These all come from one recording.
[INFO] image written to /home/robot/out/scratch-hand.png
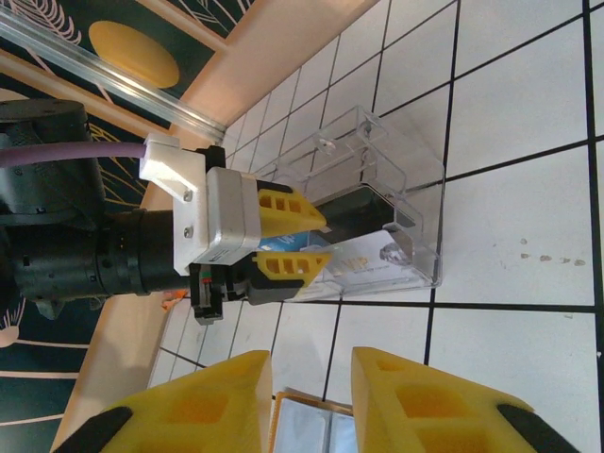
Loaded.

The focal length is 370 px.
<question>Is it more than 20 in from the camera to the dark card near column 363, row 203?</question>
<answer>no</answer>
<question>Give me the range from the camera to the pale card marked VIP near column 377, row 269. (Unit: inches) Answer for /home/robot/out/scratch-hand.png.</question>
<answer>around 11.6 in</answer>
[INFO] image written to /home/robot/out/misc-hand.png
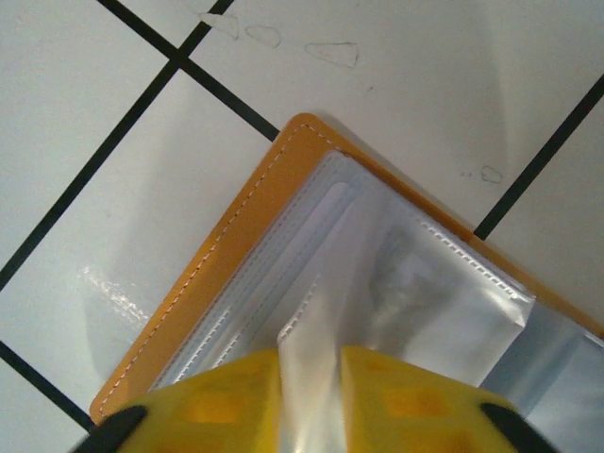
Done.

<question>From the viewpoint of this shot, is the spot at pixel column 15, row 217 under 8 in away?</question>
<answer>yes</answer>
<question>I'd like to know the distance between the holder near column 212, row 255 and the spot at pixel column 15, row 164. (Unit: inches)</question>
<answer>around 2.6 in</answer>
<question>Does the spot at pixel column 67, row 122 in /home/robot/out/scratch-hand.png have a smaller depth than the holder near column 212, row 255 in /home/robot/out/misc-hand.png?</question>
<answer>no</answer>
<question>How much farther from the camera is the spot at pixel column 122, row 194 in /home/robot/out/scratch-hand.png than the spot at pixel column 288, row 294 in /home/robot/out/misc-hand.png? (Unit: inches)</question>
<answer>27.7 in</answer>
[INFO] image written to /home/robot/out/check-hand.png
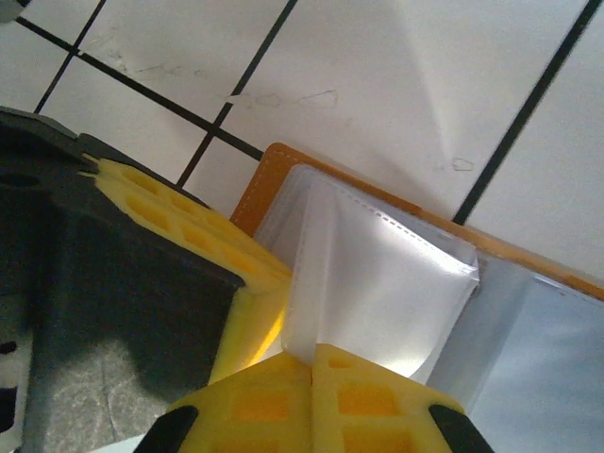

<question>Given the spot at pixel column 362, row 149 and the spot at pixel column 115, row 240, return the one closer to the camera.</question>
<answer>the spot at pixel column 115, row 240</answer>
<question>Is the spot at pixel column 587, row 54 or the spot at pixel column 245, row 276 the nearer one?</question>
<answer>the spot at pixel column 245, row 276</answer>
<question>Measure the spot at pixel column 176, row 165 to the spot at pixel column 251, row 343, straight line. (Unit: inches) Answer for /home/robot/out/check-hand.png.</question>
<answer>around 3.8 in</answer>
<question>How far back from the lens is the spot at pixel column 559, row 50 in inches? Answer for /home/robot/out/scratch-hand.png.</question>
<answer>around 10.0 in</answer>
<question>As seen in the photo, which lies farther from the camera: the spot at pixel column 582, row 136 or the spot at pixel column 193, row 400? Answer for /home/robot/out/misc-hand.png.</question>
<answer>the spot at pixel column 582, row 136</answer>
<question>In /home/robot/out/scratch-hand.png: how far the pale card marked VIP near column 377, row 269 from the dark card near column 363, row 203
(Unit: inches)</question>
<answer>around 2.3 in</answer>
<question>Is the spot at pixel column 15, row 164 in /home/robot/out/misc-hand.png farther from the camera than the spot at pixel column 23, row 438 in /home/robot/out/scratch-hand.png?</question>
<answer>no</answer>
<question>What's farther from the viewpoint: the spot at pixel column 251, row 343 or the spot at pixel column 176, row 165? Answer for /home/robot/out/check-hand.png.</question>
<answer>the spot at pixel column 176, row 165</answer>
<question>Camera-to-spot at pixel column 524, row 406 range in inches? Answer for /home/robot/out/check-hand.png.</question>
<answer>around 3.9 in</answer>
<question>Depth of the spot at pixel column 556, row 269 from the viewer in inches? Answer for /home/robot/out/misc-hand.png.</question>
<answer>around 4.1 in</answer>
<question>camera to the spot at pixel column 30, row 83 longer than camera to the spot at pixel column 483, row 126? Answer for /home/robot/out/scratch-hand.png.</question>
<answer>yes</answer>
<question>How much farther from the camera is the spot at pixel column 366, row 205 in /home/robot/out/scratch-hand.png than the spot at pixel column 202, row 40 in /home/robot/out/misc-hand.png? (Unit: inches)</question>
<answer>6.3 in</answer>
